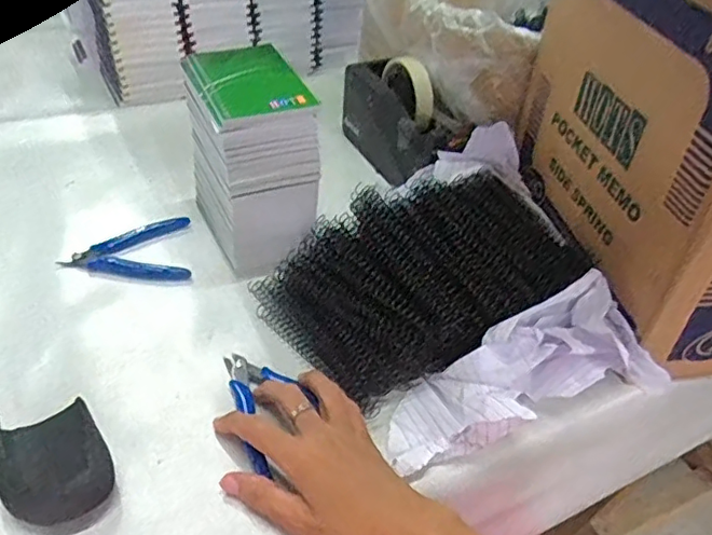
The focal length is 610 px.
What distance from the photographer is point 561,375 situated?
45.7cm

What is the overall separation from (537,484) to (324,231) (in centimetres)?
27.7

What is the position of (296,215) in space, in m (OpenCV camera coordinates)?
(-0.054, -0.047, 0.547)

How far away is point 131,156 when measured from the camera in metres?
0.70

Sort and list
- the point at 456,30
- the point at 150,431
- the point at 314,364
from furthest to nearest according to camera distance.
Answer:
the point at 456,30
the point at 314,364
the point at 150,431

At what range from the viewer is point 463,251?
1.679ft

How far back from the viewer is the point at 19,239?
22.66 inches

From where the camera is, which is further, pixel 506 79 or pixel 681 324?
pixel 506 79

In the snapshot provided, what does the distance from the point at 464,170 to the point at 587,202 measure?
122 millimetres

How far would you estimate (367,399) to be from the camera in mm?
459

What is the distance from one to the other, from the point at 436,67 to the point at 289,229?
0.25 m

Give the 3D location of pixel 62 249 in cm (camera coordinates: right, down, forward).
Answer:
(-27.6, -1.7, 57.1)

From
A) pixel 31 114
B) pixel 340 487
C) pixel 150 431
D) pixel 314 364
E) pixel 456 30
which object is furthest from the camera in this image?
pixel 31 114

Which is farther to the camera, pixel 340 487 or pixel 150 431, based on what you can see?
pixel 150 431

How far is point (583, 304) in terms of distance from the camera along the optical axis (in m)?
0.48

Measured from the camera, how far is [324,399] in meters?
0.43

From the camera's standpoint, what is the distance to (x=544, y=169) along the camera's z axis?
0.59 m

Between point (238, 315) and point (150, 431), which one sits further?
point (238, 315)

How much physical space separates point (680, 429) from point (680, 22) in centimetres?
39.1

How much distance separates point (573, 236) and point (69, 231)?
477 millimetres

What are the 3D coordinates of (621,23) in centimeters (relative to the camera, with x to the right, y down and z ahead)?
(20.1, -18.4, 45.9)

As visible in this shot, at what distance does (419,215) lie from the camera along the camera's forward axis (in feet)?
1.76

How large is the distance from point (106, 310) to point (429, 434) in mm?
292
